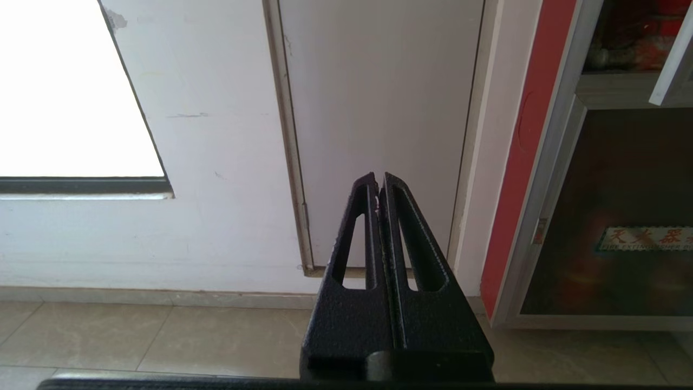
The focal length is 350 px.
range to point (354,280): 135.9 centimeters
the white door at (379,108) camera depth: 102.3 centimeters
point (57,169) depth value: 131.1 centimeters
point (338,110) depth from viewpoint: 103.7 centimeters
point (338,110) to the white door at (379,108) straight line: 12.2 centimeters
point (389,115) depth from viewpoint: 103.3 centimeters
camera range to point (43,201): 130.7 centimeters
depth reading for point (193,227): 130.1 centimeters
